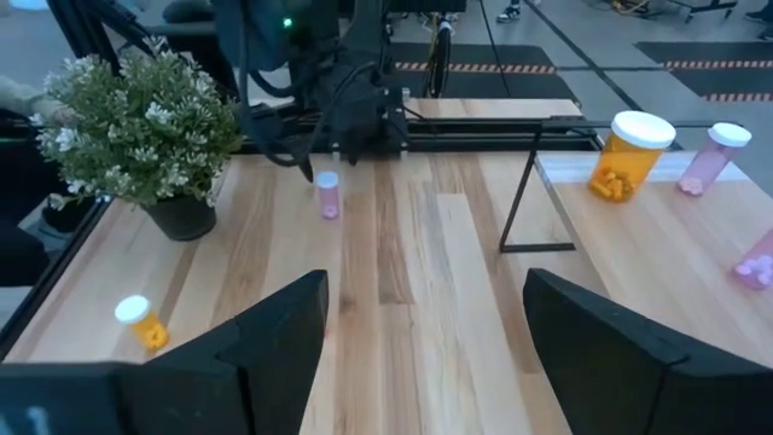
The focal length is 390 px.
1. How should I move — left/right, up/down — so the gripper aims at the white cap at pixel x=643, y=128?
Right 18.8 cm; up 1.5 cm
2. In the left-right direction, how far is the pink bottle at pixel x=728, y=137 from the fingers?
Right 26.1 cm
3. How far should the end effector advance along its axis to be level with the white cap at pixel x=643, y=128?
About 21.8 cm
4. in gripper frame, up/down to the pink bottle at pixel x=728, y=137?
Up 0.8 cm
5. How far forward must the end effector still travel before its fingertips come level with the pink bottle at pixel x=728, y=137?
About 22.0 cm
